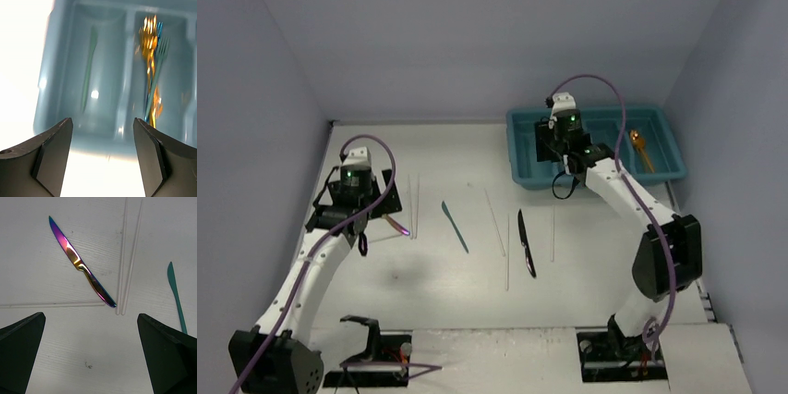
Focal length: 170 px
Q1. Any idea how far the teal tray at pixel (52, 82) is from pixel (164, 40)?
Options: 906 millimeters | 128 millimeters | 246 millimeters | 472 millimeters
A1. 246 millimeters

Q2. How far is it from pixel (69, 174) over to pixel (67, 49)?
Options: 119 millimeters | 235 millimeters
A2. 235 millimeters

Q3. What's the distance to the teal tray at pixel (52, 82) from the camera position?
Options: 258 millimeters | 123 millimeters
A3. 258 millimeters

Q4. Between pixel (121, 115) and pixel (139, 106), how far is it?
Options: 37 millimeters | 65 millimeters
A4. 65 millimeters

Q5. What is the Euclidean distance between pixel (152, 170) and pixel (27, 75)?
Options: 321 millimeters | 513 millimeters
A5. 321 millimeters

